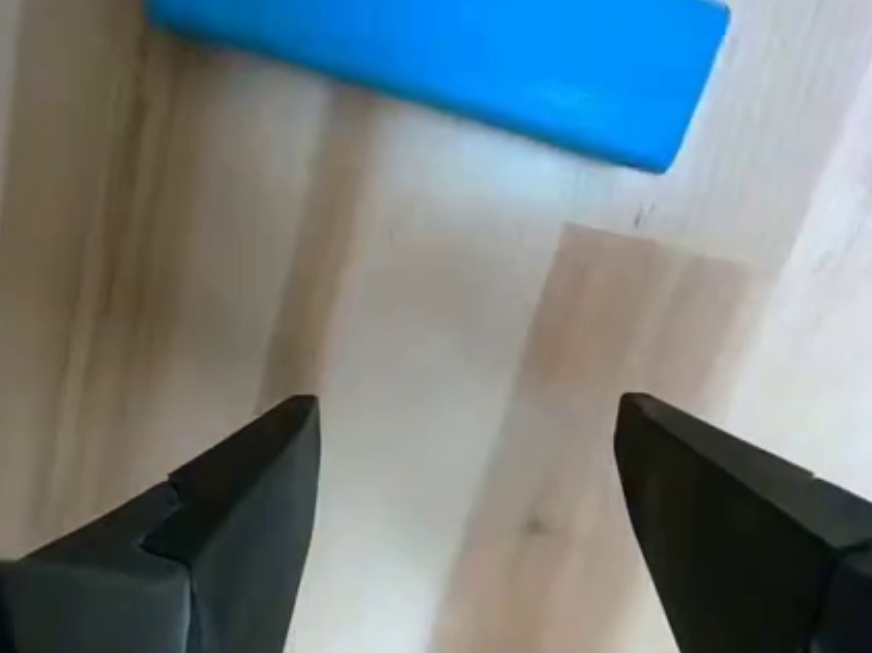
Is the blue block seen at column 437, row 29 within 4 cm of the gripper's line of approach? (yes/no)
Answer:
no
